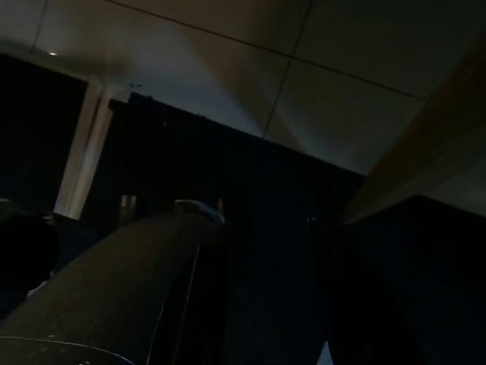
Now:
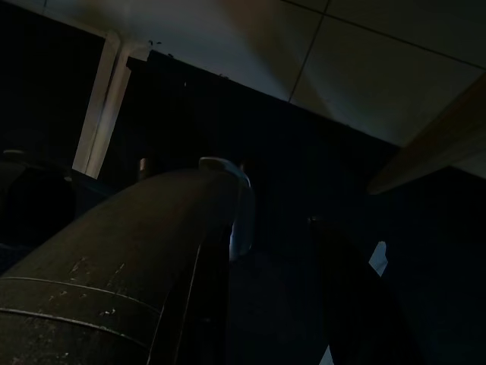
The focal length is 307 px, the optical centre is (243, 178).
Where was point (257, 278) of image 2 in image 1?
[238, 310]
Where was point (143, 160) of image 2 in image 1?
[124, 196]
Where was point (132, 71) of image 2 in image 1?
[114, 113]
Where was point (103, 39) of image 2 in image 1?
[86, 84]
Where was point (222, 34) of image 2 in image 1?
[198, 77]
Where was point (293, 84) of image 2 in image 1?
[266, 122]
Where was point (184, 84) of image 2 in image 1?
[164, 123]
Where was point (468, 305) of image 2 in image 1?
[443, 330]
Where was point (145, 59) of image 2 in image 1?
[126, 101]
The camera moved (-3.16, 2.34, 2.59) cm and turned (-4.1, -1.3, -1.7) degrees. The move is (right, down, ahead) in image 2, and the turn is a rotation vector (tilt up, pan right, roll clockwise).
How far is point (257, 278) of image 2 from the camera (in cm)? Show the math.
Same point in image 1: (238, 310)
Lens distortion: small
With the camera's turn undone = (238, 310) rotated by (4.1, 1.3, 1.7) degrees = (242, 285)
Parallax in x = 242 - 257 = -15 px
Pixels from centre = 242 - 243 = -1 px
Depth = (focal length * move right - pixels from centre * move ahead) / parallax = (307 * (-3.16) - (-1) * 2.59) / (-15) = (-970.12 - (-2.59)) / (-15) = -967.53 / (-15) = 64.5 cm
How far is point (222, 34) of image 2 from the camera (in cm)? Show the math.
Same point in image 1: (198, 77)
Lens distortion: small
With the camera's turn undone = (198, 77) rotated by (4.1, 1.3, 1.7) degrees = (207, 51)
Parallax in y = 51 - 34 = 17 px
Pixels from centre = 51 - 178 = -127 px
Depth = (focal length * move down - pixels from centre * move ahead) / parallax = (307 * 2.34 - (-127) * 2.59) / 17 = (718.38 - (-328.93)) / 17 = 1047.31 / 17 = 61.6 cm
